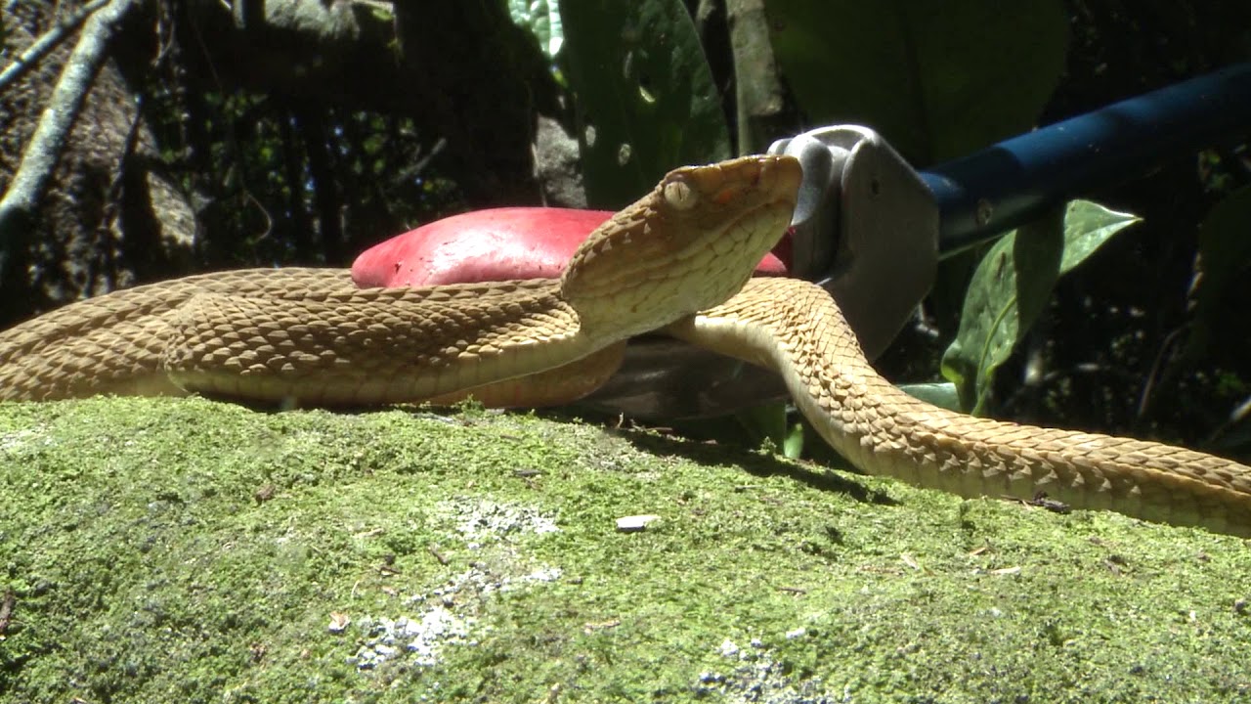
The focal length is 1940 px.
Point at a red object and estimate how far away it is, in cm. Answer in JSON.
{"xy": [491, 249], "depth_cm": 33.0}
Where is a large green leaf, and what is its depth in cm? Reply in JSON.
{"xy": [1019, 290], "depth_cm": 40.4}
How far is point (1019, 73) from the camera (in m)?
0.463
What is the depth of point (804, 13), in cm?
46.7
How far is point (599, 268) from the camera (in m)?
0.296
